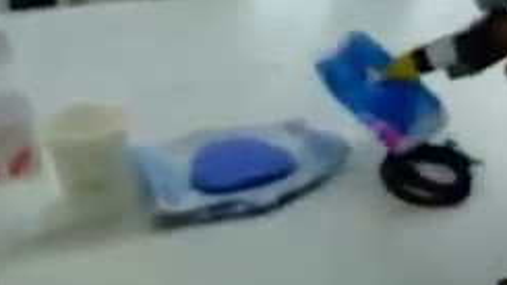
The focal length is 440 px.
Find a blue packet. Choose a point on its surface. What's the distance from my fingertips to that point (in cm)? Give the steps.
Where the fingertips would meet: pixel (231, 270), depth ≈ 12.4 cm
Blue packet: pixel (402, 112), depth ≈ 42.3 cm
Forward = object depth − fingertip depth = 42.3 − 12.4 = 29.9 cm
Right of the fingertips ≈ 16.6 cm
Down from the fingertips ≈ -3.9 cm
Total distance = √(forward² + right² + down²) = √(29.9² + 16.6² + (-3.9)²) = 34.4 cm
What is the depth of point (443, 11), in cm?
134.3
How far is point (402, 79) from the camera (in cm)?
41.2
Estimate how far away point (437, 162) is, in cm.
47.1
